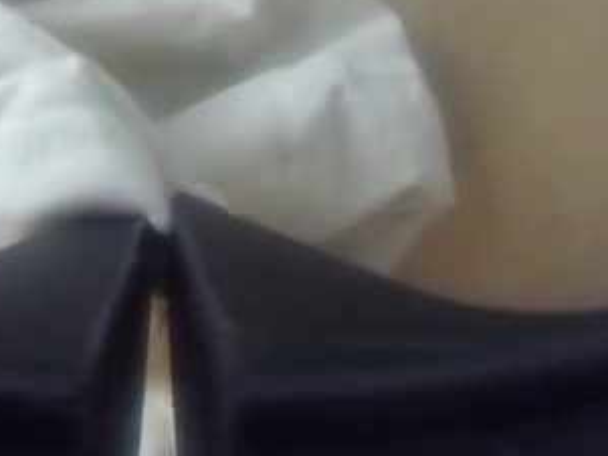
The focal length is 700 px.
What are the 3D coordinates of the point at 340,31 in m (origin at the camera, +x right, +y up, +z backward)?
(0.013, 0.066, -0.229)

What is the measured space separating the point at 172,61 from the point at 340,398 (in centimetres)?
18.8

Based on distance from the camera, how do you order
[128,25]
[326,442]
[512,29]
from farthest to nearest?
[512,29], [128,25], [326,442]

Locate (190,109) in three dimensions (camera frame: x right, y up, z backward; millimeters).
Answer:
(-35, 37, -211)

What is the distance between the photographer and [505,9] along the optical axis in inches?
11.48

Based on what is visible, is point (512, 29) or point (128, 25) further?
point (512, 29)

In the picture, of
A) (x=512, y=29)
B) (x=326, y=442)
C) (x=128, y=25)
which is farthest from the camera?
(x=512, y=29)

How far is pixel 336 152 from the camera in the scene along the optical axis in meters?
0.219

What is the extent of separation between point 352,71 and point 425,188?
0.049 meters

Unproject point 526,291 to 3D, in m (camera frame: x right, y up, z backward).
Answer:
(0.101, -0.033, -0.307)

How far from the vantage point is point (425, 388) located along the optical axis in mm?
43

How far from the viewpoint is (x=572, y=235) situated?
1.034ft

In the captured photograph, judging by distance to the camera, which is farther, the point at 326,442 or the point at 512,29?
the point at 512,29

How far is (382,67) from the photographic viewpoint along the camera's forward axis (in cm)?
22.6

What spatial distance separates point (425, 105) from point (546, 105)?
0.331 feet

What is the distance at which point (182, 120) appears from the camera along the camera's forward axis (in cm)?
20.7

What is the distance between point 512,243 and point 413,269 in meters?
0.052

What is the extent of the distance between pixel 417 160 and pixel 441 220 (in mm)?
61

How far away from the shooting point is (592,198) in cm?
31.9

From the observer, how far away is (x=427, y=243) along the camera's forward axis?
0.934 feet

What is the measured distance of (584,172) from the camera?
315mm

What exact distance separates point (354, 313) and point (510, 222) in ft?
0.838
